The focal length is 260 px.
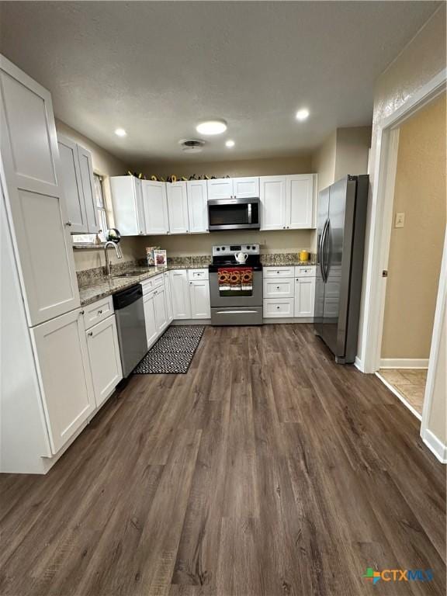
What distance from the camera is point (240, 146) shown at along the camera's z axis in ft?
11.9

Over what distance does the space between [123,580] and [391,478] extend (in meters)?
1.38

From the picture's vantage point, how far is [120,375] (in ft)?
7.99

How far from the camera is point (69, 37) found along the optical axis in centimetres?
159

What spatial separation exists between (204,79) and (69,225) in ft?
5.09

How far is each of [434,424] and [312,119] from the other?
3.06 meters

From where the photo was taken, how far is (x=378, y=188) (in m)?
2.20

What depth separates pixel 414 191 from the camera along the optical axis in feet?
7.42

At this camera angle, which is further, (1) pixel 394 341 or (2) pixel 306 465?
(1) pixel 394 341

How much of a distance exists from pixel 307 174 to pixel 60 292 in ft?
12.4

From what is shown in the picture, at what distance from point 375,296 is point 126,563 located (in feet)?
8.13

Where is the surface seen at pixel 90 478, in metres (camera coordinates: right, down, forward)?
(-0.78, 1.05, 1.51)

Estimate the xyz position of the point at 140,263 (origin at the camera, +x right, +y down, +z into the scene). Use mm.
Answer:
(-1465, -606, 4559)

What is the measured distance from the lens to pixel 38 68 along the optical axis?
1.85 m

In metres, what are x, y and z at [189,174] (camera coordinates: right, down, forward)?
(-0.57, -2.10, 4.41)

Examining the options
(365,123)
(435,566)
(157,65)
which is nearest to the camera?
(435,566)

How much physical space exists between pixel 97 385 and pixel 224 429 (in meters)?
1.05

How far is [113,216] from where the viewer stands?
370cm

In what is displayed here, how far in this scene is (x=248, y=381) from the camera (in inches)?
97.6

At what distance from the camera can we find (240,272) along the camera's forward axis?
12.7ft

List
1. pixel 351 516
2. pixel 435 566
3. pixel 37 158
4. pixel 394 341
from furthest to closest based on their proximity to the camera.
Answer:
pixel 394 341 → pixel 37 158 → pixel 351 516 → pixel 435 566

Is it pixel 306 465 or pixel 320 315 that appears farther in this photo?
pixel 320 315

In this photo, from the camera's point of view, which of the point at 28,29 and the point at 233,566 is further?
the point at 28,29
